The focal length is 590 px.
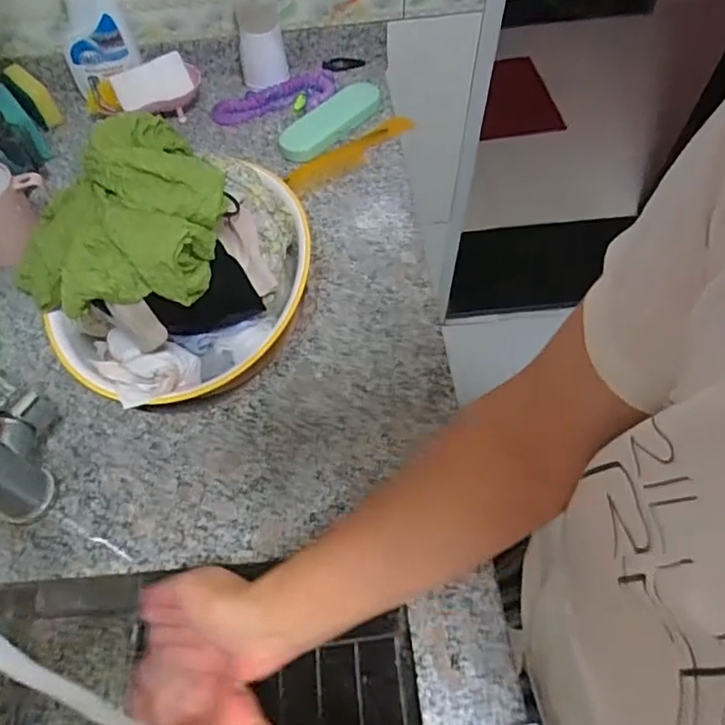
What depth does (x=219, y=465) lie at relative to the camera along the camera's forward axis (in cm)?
55.5

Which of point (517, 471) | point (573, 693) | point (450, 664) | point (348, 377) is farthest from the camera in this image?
point (348, 377)

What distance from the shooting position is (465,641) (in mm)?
490

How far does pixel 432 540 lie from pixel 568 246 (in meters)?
1.493

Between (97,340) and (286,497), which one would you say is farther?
(97,340)

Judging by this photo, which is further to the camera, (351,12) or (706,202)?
(351,12)

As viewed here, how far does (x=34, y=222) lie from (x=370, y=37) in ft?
1.755

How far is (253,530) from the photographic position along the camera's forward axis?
20.75 inches

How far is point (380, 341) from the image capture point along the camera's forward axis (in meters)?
0.621

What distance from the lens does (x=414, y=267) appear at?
2.199 ft

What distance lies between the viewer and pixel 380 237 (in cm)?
69.4

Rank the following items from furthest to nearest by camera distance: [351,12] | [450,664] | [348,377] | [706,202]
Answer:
1. [351,12]
2. [348,377]
3. [450,664]
4. [706,202]

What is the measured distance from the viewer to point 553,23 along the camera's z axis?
6.830ft

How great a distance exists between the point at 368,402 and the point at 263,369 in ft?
0.371

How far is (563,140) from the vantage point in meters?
1.973

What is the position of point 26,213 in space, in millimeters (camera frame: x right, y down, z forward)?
(-383, -169, 629)

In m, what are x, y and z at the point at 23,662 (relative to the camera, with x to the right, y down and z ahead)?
(-0.172, 0.151, 0.304)

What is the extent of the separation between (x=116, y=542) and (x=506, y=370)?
1.182 metres

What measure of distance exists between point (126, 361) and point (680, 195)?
0.519 m

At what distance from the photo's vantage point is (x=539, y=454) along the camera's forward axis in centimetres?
35.8

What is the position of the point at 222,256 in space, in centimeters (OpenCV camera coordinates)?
(-13.6, -10.3, 55.0)

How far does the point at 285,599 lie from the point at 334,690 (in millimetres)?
194
